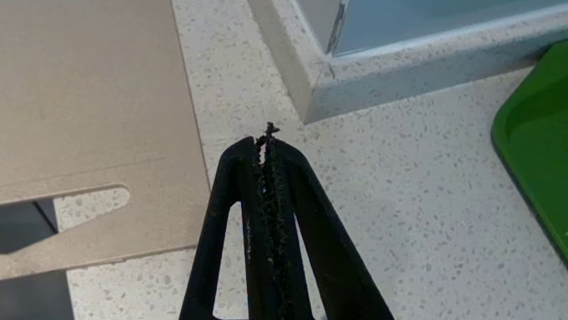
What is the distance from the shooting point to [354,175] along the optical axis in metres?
0.355

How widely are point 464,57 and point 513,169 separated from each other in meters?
0.079

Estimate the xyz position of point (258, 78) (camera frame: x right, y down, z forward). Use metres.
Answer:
(-0.021, -0.058, 0.388)

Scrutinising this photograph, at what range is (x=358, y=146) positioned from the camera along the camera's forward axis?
36.6cm

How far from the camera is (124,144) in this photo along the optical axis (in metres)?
0.350

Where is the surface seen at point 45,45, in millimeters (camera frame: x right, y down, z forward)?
(-180, -87, 385)

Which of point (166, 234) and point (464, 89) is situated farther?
point (464, 89)

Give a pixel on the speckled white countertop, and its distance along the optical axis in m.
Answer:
[408, 223], 0.342 m

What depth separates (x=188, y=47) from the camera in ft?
1.306

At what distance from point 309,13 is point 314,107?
0.059m

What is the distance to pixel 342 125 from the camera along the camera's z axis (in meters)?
0.373

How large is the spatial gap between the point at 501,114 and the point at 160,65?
23.4cm

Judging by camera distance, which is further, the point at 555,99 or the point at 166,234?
the point at 555,99

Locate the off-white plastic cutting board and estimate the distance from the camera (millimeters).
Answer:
(8, 66), 373 millimeters

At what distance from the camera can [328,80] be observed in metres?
0.340

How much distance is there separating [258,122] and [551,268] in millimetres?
200

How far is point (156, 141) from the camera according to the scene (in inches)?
13.86

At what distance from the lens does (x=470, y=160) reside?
1.213 ft
